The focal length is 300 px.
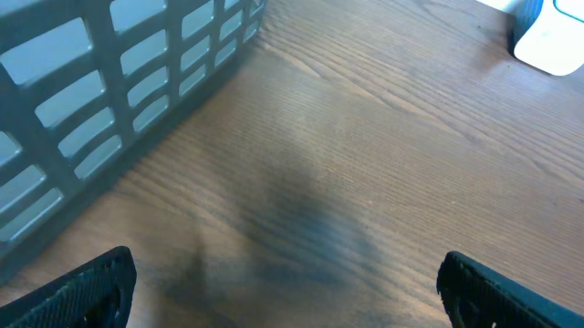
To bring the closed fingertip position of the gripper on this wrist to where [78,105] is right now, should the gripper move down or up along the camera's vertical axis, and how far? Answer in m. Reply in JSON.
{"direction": "up", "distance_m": 0.057}

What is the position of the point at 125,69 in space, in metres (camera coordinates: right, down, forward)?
(-0.075, -0.042, 0.131)

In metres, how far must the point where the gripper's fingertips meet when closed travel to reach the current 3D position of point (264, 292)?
0.095

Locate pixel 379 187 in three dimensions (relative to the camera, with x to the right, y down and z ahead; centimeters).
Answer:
(6.8, 1.8, 23.9)

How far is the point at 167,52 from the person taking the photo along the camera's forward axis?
0.148 meters

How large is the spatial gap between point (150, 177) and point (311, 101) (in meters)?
0.150

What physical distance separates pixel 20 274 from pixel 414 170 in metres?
0.274

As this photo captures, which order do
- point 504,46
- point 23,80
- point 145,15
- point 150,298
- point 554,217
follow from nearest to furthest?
1. point 23,80
2. point 145,15
3. point 150,298
4. point 554,217
5. point 504,46

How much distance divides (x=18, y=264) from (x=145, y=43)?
0.421 feet

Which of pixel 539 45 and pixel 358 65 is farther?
pixel 539 45

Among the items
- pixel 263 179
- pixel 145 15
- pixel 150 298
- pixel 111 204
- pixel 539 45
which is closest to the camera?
pixel 145 15

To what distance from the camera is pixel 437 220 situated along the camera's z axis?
237mm

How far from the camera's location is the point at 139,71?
0.445ft

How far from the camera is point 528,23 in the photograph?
40.3 cm

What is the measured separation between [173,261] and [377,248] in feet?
0.444

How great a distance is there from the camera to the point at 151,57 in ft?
0.457

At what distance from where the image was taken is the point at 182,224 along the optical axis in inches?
7.36

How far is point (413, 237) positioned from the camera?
0.731ft

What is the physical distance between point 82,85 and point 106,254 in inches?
2.84

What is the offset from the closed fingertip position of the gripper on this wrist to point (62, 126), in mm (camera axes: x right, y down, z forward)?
(-87, -48, 16)

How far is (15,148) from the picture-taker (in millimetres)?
103

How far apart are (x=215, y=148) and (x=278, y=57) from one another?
126mm

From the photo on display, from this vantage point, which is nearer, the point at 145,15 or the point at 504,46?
the point at 145,15

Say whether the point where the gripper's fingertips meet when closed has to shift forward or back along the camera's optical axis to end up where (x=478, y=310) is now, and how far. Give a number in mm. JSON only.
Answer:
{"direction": "back", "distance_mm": 20}

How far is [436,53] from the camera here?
0.369 metres

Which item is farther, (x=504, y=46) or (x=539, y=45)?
(x=504, y=46)

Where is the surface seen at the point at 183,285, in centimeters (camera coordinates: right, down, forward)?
(-6.3, 7.0, 16.9)
